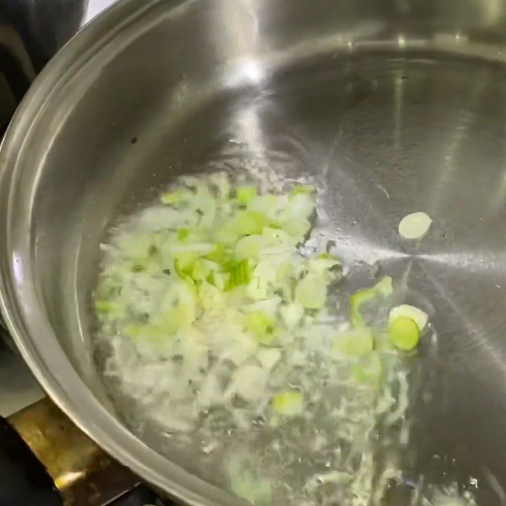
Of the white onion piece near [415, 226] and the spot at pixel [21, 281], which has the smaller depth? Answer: spot at pixel [21, 281]
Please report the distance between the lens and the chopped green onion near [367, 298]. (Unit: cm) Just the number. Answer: 37.0
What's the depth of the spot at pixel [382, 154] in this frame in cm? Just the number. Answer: 40.9
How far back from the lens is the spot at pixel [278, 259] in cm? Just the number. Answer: 37.6
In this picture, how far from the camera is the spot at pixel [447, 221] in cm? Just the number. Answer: 39.1
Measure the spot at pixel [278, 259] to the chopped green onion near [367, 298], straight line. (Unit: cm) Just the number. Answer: 3.4
